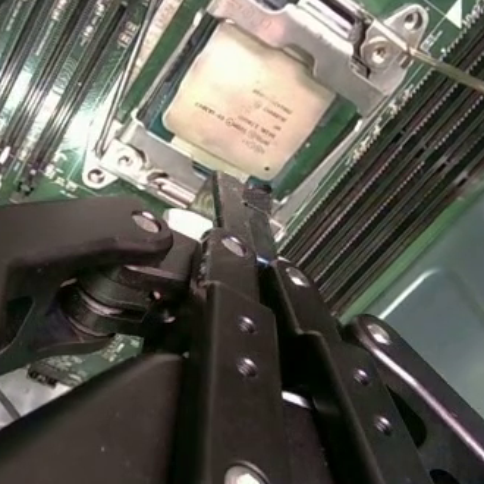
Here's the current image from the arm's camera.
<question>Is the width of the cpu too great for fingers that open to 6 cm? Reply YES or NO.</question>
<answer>NO</answer>
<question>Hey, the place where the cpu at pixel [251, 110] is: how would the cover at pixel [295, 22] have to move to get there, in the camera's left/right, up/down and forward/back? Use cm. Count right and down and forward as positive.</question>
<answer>[-1.1, 2.2, 1.4]</answer>
